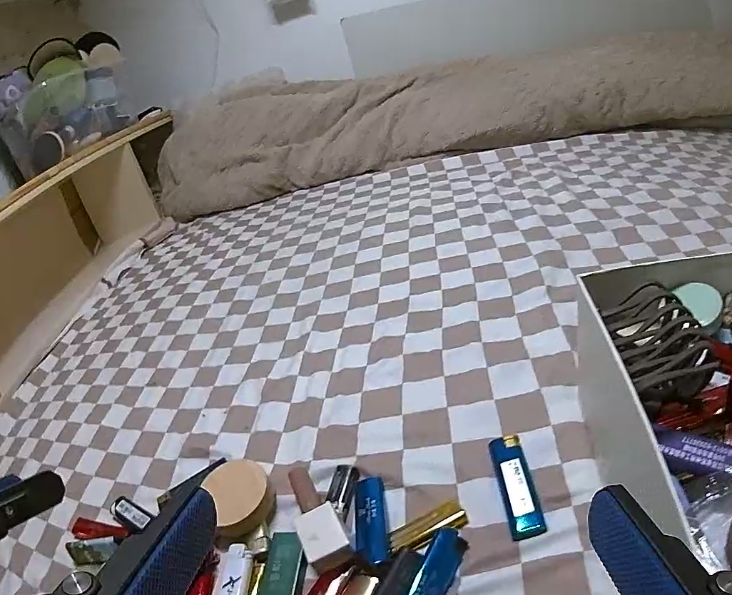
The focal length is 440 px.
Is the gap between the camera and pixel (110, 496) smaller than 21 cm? Nope.
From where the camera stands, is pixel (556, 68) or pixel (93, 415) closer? Pixel (93, 415).
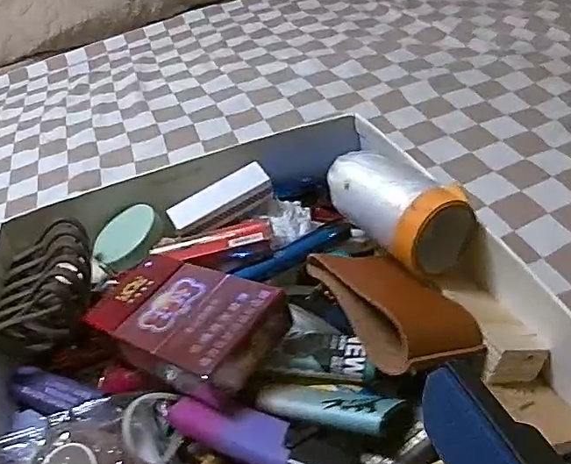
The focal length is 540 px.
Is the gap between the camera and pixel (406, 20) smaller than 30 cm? Nope.
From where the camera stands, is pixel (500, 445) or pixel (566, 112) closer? Pixel (500, 445).
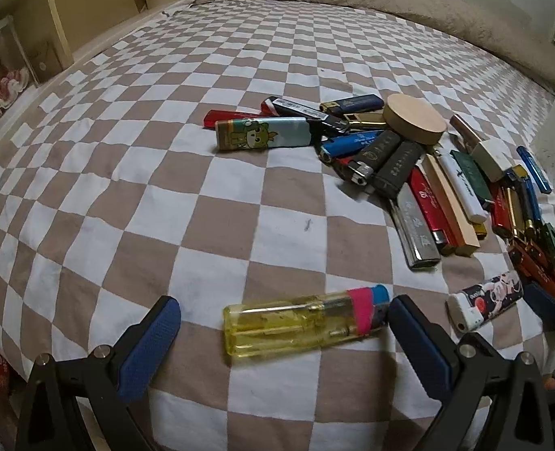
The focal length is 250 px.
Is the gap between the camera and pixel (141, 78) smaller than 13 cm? Nope.
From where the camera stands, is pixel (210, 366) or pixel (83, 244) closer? Pixel (210, 366).
